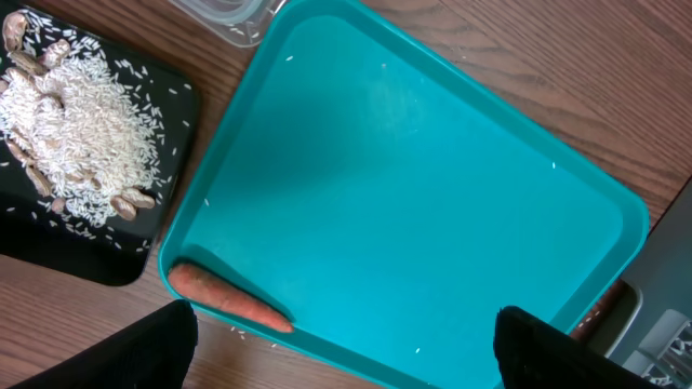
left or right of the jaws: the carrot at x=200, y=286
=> Left.
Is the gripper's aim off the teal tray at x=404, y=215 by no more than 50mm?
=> No.
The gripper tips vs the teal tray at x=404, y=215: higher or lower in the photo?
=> Lower.
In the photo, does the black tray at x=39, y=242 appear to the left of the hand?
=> Yes.
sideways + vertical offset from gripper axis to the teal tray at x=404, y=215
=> Right: 55mm and down: 91mm.
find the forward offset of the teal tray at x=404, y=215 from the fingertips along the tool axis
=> About 219mm.
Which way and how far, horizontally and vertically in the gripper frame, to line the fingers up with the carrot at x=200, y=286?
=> Left: 128mm and down: 135mm.
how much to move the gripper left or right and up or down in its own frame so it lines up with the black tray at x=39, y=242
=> Left: 265mm and down: 97mm.
